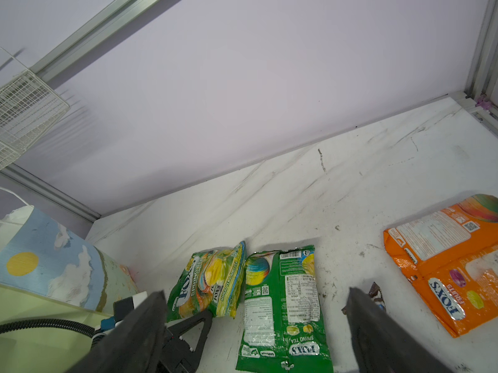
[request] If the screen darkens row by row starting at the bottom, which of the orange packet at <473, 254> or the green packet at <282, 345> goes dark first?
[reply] the green packet
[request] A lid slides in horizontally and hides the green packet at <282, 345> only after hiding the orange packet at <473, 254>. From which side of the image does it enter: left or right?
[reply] right
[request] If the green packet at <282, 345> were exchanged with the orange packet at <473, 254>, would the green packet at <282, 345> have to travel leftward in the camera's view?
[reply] no
